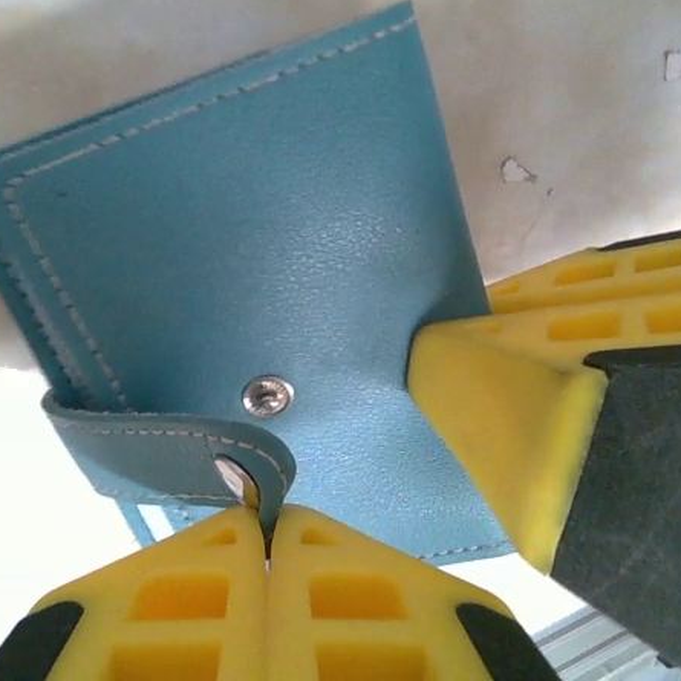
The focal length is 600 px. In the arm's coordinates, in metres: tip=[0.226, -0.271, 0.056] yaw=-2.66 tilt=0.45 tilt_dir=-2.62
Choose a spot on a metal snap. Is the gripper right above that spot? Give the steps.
Metal snap: at (268, 394)
Spot straight below the gripper: (180, 401)
Offset right in the image ≈ 0.010 m
Offset up in the image ≈ 0.013 m
Image right, in the arm's axes = (cos(yaw), sin(yaw)) = (cos(-2.66), sin(-2.66)) = (-0.886, -0.463)
Image up, in the arm's axes = (-sin(yaw), cos(yaw)) = (0.463, -0.886)
Move = offset right × image right + offset up × image up = 0.010 × (-0.886, -0.463) + 0.013 × (0.463, -0.886) = (-0.003, -0.016) m
Target = tip + move = (0.226, -0.271) + (-0.003, -0.016) = (0.223, -0.287) m
Length of the move = √((-0.003)² + (-0.016)²) = 0.016 m
Lined up (within 0.02 m)? 0.016 < 0.02, so yes
